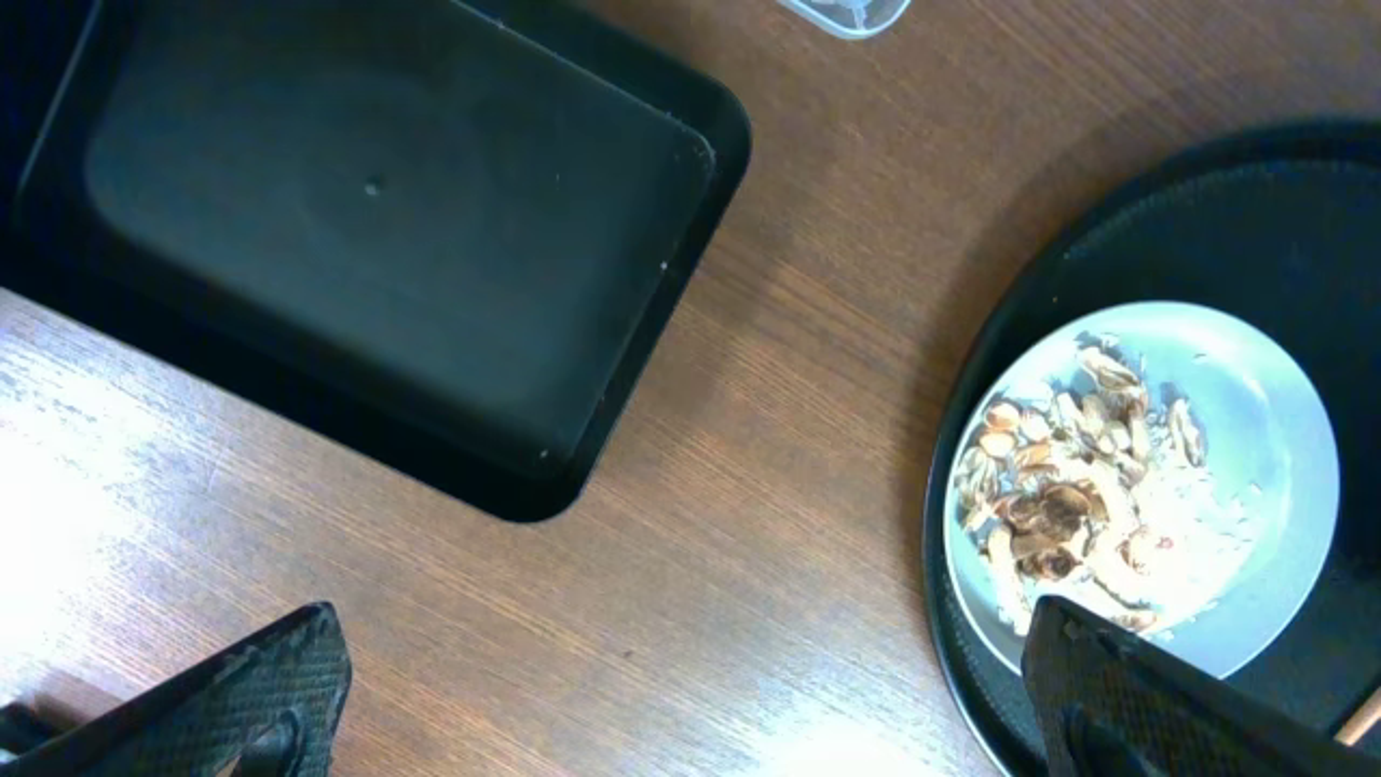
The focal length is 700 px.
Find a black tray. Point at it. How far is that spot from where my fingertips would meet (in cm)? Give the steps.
Where the fingertips would meet: pixel (686, 639), depth ≈ 9.5 cm
Black tray: pixel (372, 201), depth ≈ 29.2 cm
Ahead = object depth - fingertip depth = 29.2 - 9.5 = 19.7 cm
Right of the fingertips ≈ -13.4 cm
Down from the fingertips ≈ -11.3 cm
Total distance = sqrt(ahead^2 + right^2 + down^2) = sqrt(19.7^2 + (-13.4)^2 + (-11.3)^2) = 26.4 cm
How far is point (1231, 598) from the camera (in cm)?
33.6
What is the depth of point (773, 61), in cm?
30.0
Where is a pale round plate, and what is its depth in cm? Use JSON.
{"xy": [1211, 357], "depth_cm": 31.7}
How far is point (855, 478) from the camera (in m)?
0.33
